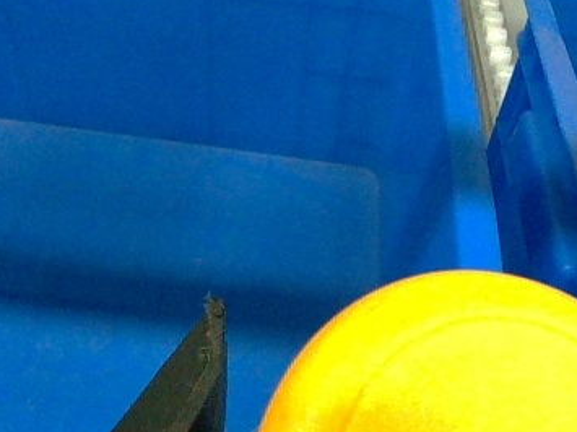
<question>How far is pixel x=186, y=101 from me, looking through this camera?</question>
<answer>It's about 46.4 cm away.</answer>
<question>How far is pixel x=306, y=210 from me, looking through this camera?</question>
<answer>It's about 45.7 cm away.</answer>
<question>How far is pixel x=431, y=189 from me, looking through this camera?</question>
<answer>It's about 30.6 cm away.</answer>
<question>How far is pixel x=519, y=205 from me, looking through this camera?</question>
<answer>It's about 33.3 cm away.</answer>
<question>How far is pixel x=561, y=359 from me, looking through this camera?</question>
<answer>It's about 6.5 cm away.</answer>
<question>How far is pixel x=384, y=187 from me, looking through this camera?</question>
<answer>It's about 45.7 cm away.</answer>
